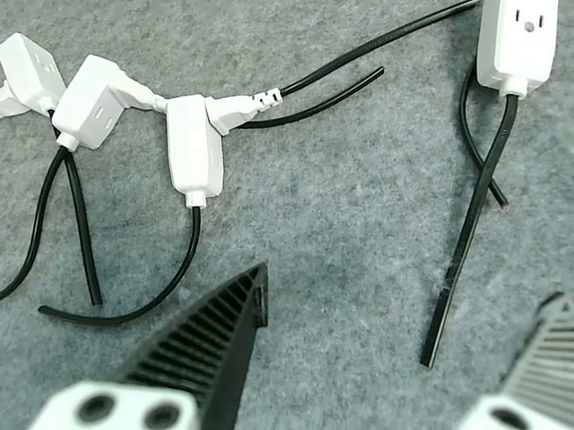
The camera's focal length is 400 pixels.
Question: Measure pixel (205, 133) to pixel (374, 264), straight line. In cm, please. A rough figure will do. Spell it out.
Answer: ten centimetres

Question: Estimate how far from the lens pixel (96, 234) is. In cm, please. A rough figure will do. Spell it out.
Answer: twenty-three centimetres

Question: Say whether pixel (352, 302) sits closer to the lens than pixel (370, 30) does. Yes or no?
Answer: yes

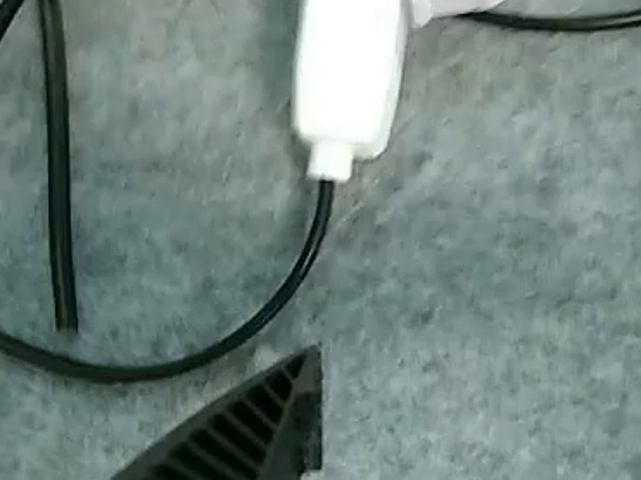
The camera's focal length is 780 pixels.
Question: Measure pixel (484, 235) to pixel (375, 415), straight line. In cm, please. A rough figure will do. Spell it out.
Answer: five centimetres

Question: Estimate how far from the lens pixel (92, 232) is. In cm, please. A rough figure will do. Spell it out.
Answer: twenty centimetres

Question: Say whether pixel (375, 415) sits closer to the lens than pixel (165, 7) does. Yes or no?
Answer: yes

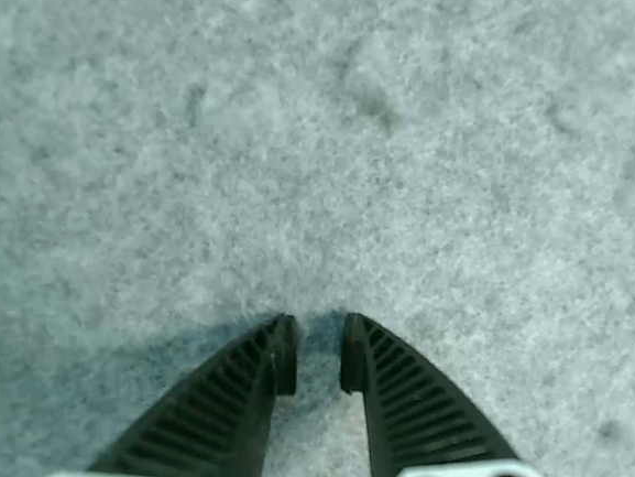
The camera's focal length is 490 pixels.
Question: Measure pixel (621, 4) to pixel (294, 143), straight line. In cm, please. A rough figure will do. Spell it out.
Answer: ten centimetres

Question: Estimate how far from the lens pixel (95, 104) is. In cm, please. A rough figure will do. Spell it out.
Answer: eleven centimetres

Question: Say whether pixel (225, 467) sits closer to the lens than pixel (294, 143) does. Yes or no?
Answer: yes

